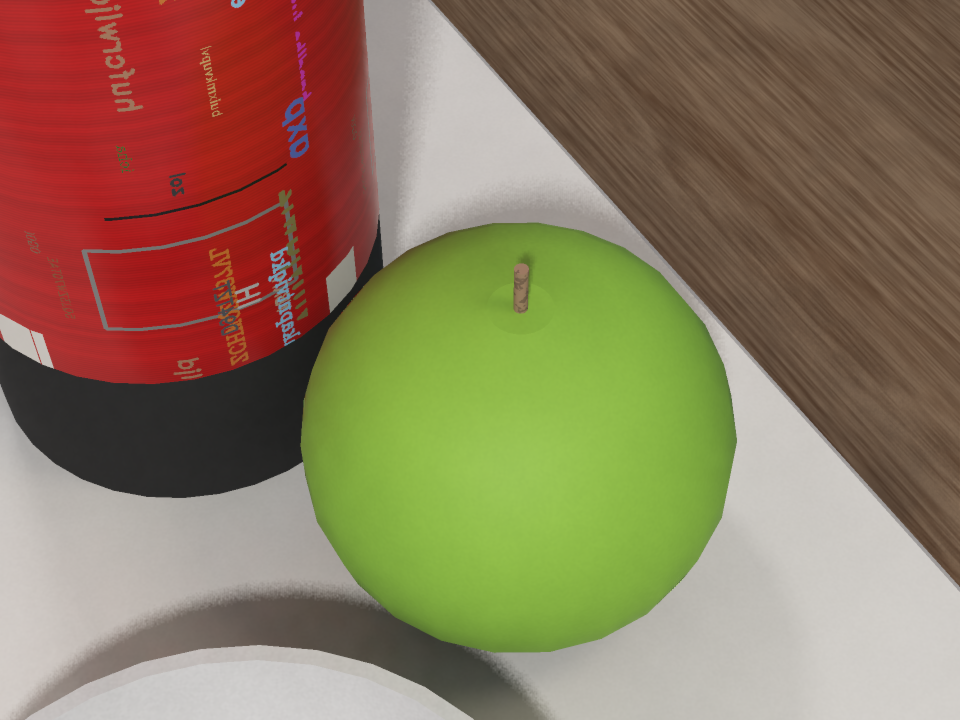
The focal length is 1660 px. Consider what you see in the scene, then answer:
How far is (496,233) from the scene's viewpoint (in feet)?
1.000

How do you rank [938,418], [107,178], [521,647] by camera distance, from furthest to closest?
1. [938,418]
2. [521,647]
3. [107,178]

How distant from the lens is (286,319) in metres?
0.322

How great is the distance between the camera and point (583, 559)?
0.282 metres

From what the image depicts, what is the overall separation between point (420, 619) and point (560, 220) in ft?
0.442

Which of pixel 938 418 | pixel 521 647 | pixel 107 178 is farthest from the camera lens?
pixel 938 418

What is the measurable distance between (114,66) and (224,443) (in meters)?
0.103

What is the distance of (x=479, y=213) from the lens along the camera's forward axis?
40.4cm

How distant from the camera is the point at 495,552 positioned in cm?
28.0

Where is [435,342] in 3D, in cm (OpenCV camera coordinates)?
(-0.8, -0.3, 28.5)

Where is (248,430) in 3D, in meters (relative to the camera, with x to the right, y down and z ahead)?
(-0.047, 0.014, 0.340)

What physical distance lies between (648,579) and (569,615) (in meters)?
0.015

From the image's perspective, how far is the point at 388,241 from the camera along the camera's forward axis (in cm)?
39.9

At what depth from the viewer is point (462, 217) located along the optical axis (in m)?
0.403

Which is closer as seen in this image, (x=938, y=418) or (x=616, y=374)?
(x=616, y=374)

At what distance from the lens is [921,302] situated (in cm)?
160.8

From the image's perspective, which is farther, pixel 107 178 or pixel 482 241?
pixel 482 241

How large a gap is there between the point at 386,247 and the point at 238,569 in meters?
0.093

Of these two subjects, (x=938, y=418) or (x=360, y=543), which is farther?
(x=938, y=418)

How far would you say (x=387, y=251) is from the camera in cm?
39.7

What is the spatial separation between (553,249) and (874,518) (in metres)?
0.101

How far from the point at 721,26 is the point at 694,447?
5.359ft

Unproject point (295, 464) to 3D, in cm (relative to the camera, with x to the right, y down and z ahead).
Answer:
(-4.0, 2.2, 35.8)
